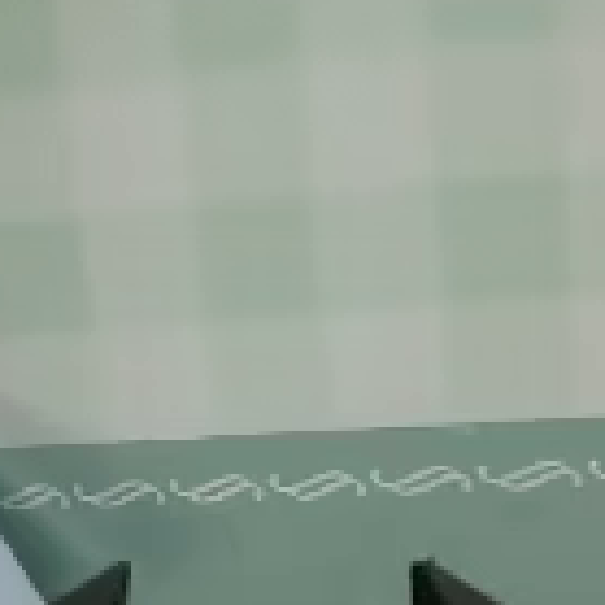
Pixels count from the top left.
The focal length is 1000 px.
Work out how far the spot at pixel x=332, y=428 is from the camera's viewpoint. A rough figure will do.
Answer:
33 cm
The spot at pixel x=202, y=380 — depth? A rough figure will do.
Answer:
34 cm
From the camera, how far is the spot at pixel x=568, y=285? A rough figure will do.
Answer:
32 cm
Camera-to-spot at pixel x=10, y=150 range? A rough figure will do.
Answer:
34 cm
